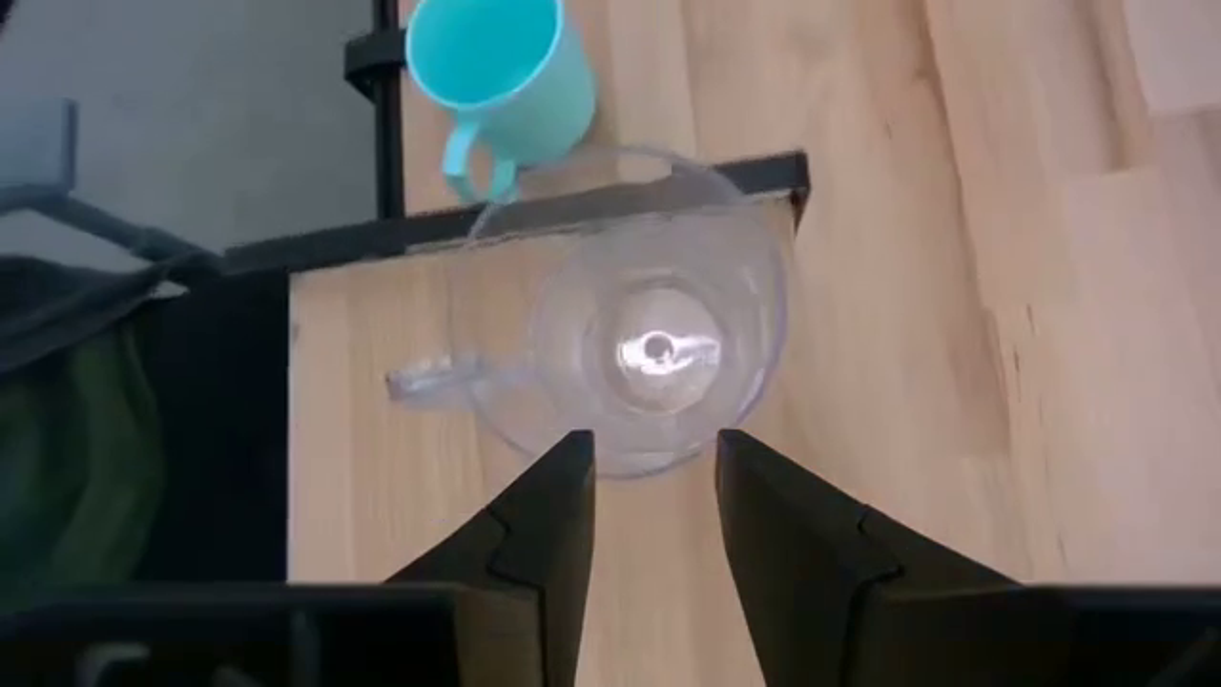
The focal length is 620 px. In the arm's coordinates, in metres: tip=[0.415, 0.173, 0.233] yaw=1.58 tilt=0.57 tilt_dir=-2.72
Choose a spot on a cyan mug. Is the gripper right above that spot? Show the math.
Cyan mug: at (498, 63)
Going straight down, the gripper lands at: (735, 451)
Error right in the image ≈ -0.121 m
Error up in the image ≈ 0.215 m
Image right, in the arm's axes = (cos(yaw), sin(yaw)) = (cos(1.58), sin(1.58)) = (-0.009, 1.000)
Image up, in the arm's axes = (-sin(yaw), cos(yaw)) = (-1.000, -0.009)
Move = error right · image right + error up · image up = -0.121 · (-0.009, 1.000) + 0.215 · (-1.000, -0.009) = (-0.214, -0.123) m
New position = tip + move = (0.415, 0.173) + (-0.214, -0.123) = (0.201, 0.050) m
Length of the move = √((-0.214)² + (-0.123)²) = 0.247 m
Lined up (within 0.02 m)? 0.247 ≥ 0.02, so no
